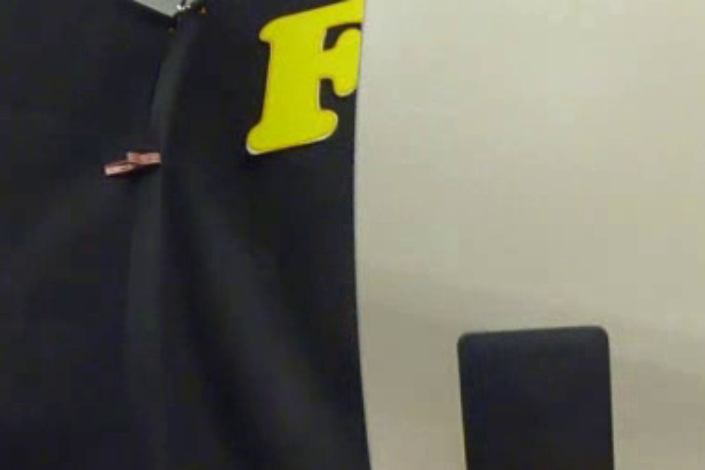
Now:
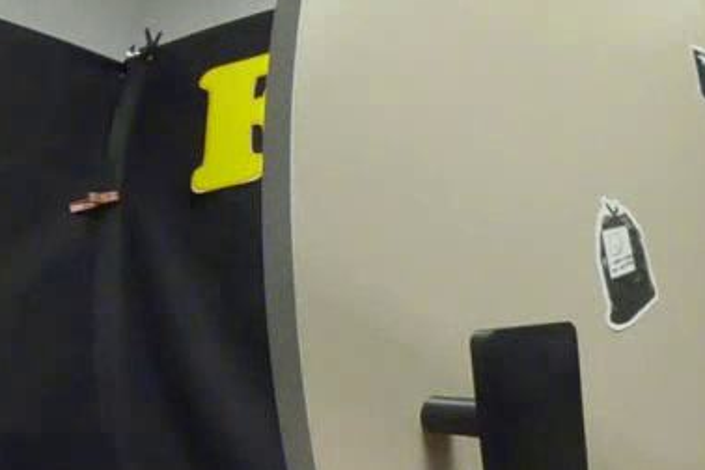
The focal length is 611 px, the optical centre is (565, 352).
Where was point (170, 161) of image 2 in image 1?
[223, 120]
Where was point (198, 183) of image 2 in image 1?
[254, 143]
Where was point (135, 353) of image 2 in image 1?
[174, 336]
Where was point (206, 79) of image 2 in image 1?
[267, 30]
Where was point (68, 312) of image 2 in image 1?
[98, 288]
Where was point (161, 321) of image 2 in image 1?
[206, 301]
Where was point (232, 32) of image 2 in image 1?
out of view
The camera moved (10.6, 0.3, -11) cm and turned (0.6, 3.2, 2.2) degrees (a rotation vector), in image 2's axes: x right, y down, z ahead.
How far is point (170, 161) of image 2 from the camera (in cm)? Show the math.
Same point in image 1: (223, 120)
Lens distortion: too large to triangulate
Depth ≈ 89.4 cm
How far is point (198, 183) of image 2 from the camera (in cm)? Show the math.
Same point in image 1: (254, 143)
Lens distortion: too large to triangulate
Depth ≈ 89.1 cm
